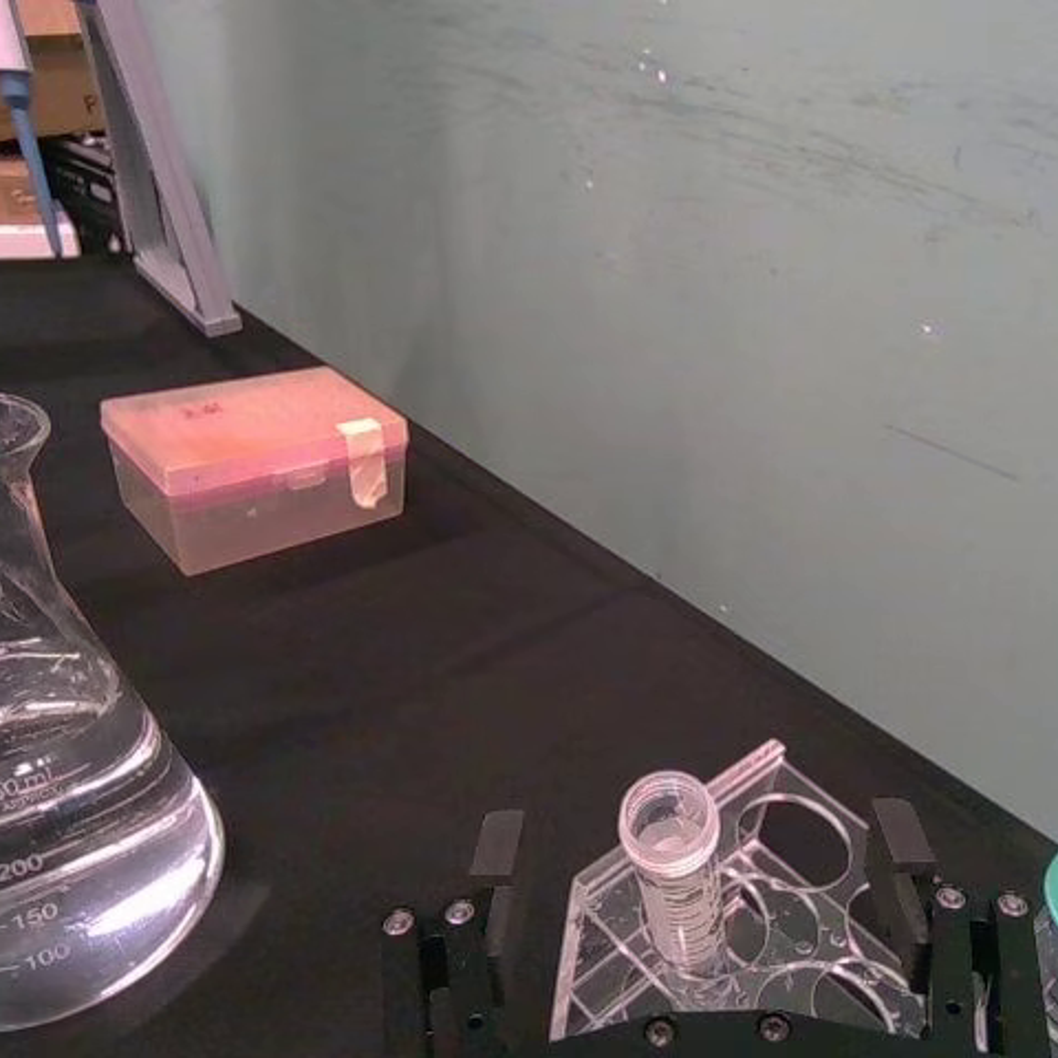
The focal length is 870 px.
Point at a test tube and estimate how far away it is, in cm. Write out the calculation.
Position in the image: (671, 827)
Opposite edges: (637, 875), (716, 872)
Span in pixels = √((716 - 637)² + (875 - 872)²) = 79 px
Actual span ≈ 1.5 cm
Distance from the camera = focal length · actual span / span in pixels = 870 · 1.5 / 79 = 16.5 cm
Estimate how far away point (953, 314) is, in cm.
65.8
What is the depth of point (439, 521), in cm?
46.0
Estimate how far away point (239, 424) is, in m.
0.405
